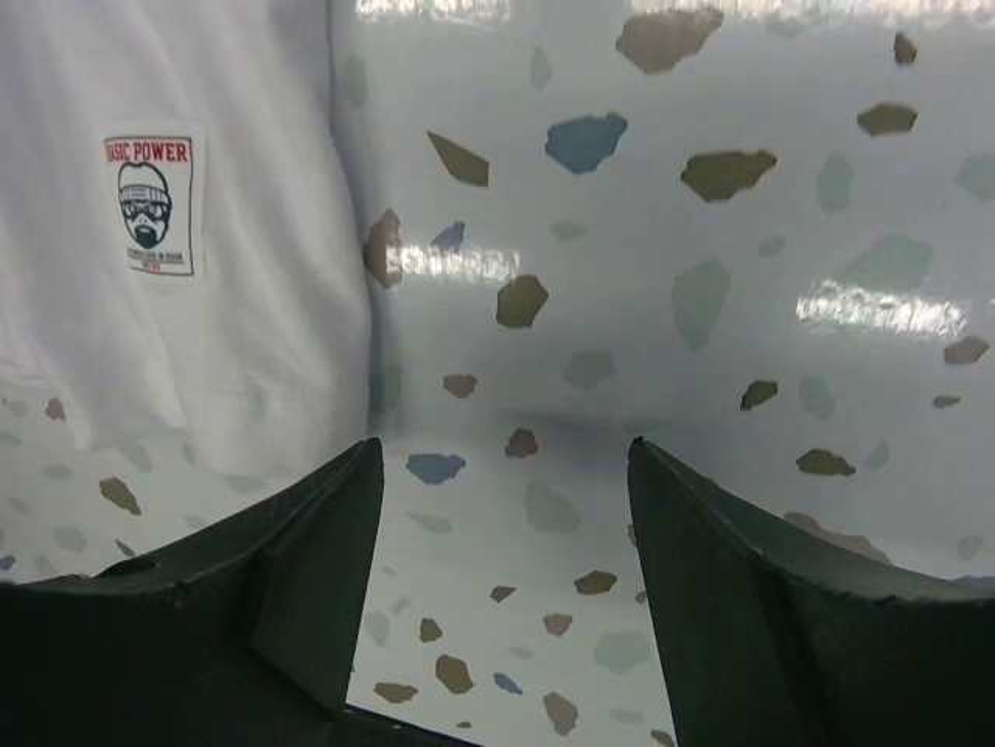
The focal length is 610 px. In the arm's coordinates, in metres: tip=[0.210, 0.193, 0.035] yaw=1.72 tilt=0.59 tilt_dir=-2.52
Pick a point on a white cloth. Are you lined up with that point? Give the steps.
White cloth: at (246, 354)
Spot straight below the gripper: (531, 417)
Error right in the picture ≈ -0.071 m
Error up in the picture ≈ 0.020 m
Picture right, in the arm's axes = (cos(yaw), sin(yaw)) = (cos(1.72), sin(1.72)) = (-0.149, 0.989)
Picture up, in the arm's axes = (-sin(yaw), cos(yaw)) = (-0.989, -0.149)
Move = error right * picture right + error up * picture up = -0.071 * (-0.149, 0.989) + 0.020 * (-0.989, -0.149) = (-0.009, -0.073) m
Goal = tip + move = (0.210, 0.193) + (-0.009, -0.073) = (0.201, 0.120) m
Length of the move = sqrt((-0.009)^2 + (-0.073)^2) = 0.074 m
Lined up (within 0.02 m)? 0.074 >= 0.02, so no
